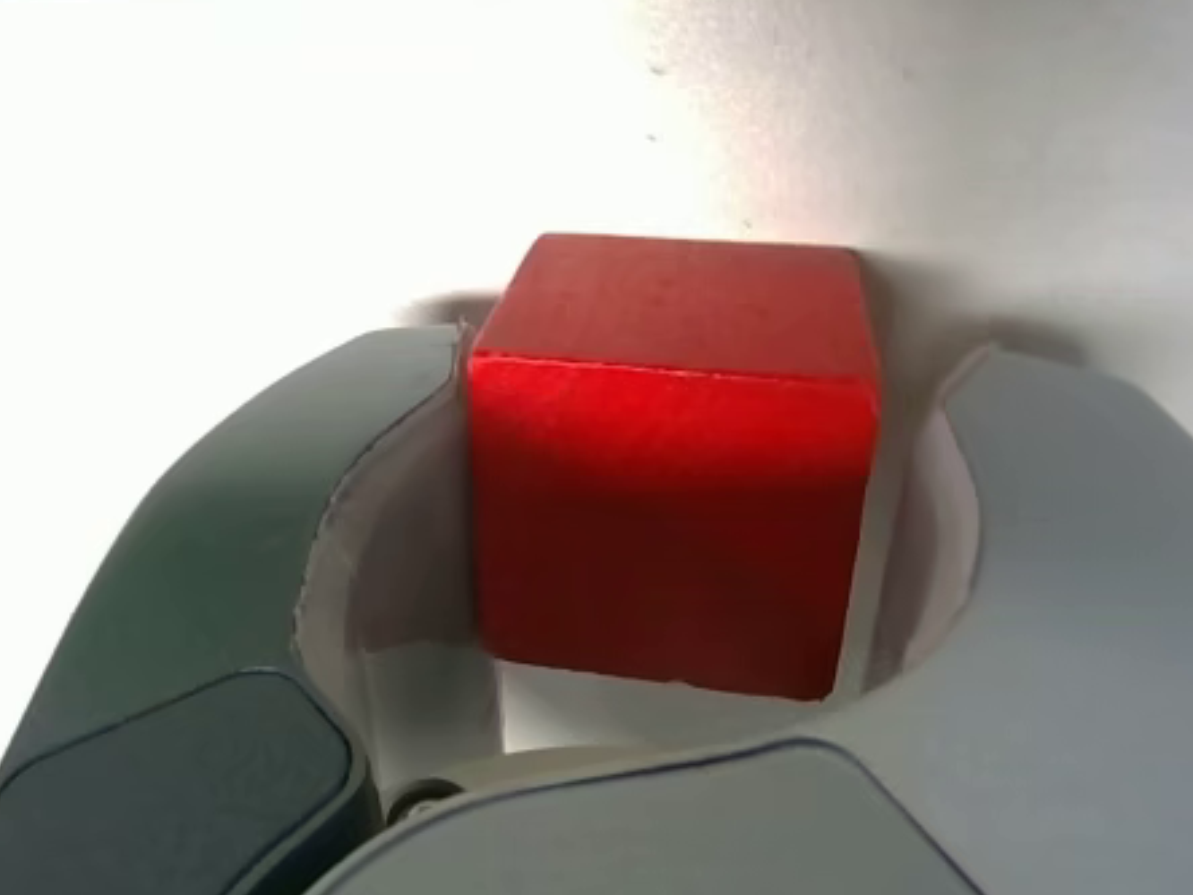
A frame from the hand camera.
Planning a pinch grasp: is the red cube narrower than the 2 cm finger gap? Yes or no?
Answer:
No
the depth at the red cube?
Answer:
The picture puts the red cube at a depth of 10.1 cm.
